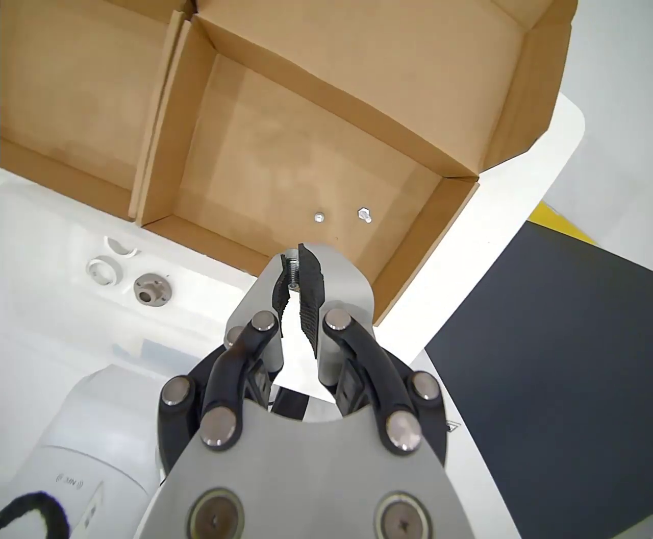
Quick one: depth of the small threaded bolt seen at (292, 266)?
1. 13.0 centimeters 2. 24.0 centimeters 3. 7.0 centimeters 4. 44.5 centimeters
-> 1.
Depth of the surface at (443, 280) from the viewer?
1. 60.6 centimeters 2. 22.0 centimeters 3. 100.7 centimeters 4. 36.5 centimeters
-> 4.
Checking: how far is the surface at (269, 168) from my camera right now?
1. 31.0 centimeters 2. 12.0 centimeters 3. 19.3 centimeters 4. 7.5 centimeters
-> 1.
Is the surface at (220, 213) out past 80 centimeters from the camera?
1. Yes 2. No
-> 2.
How far off is the surface at (146, 422) from whoever took this picture?
1. 28.1 centimeters 2. 41.8 centimeters
-> 2.
Need depth of the surface at (502, 70) from the camera.
1. 34.8 centimeters 2. 24.5 centimeters
-> 2.
If I'm looking through this camera, how far away is the surface at (114, 484)?
1. 34.8 centimeters 2. 11.9 centimeters 3. 20.3 centimeters
-> 1.
how far the small threaded bolt seen at (292, 266) from the surface at (269, 168)
1. 8.3 centimeters 2. 22.1 centimeters 3. 13.5 centimeters 4. 36.0 centimeters
-> 2.
